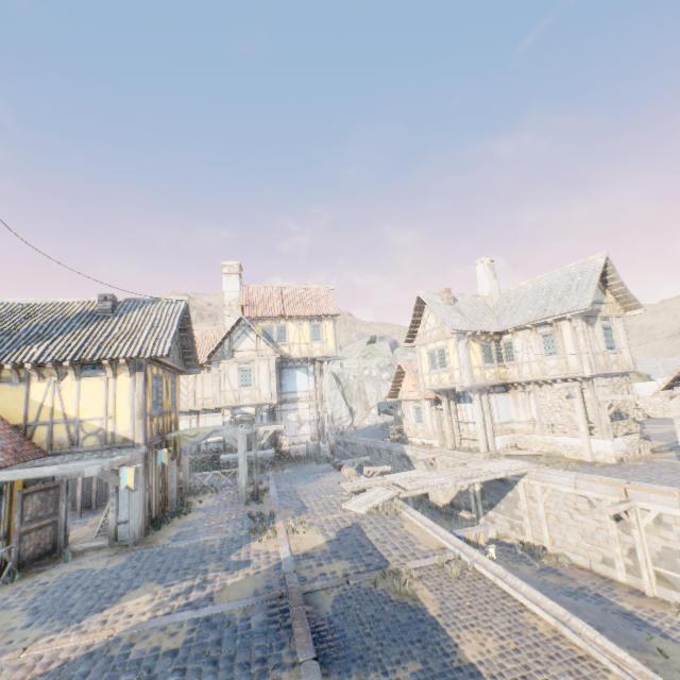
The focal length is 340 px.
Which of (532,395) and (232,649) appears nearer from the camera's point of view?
(232,649)

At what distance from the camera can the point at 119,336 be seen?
39.8 ft

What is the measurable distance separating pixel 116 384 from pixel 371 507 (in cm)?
958

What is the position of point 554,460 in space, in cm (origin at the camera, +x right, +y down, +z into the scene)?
(1062, 598, 1686)

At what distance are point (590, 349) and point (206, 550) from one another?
18.0 m

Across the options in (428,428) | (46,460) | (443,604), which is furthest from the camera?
(428,428)

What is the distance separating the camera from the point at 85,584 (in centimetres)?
834

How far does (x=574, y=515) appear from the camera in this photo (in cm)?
1361

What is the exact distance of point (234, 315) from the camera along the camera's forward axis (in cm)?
2525

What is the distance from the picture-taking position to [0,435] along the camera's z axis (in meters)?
9.73

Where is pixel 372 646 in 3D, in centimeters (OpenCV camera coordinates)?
(53, 499, 554)

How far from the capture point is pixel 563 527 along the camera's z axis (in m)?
14.0

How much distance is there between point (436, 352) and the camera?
21000 mm

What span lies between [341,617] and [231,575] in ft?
10.8

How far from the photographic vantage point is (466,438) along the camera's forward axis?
21.2 m

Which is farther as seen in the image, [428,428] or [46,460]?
[428,428]

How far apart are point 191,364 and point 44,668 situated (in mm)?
13014

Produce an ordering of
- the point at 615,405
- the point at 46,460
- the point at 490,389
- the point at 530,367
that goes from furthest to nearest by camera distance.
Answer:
the point at 490,389 > the point at 530,367 > the point at 615,405 > the point at 46,460

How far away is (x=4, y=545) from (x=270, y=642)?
8.67 m

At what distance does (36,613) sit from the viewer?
727 cm

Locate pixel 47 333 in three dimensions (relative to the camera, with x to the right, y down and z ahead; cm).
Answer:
(-1020, -24, 1184)

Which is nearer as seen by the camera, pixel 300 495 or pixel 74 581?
pixel 74 581

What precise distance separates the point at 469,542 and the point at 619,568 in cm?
688
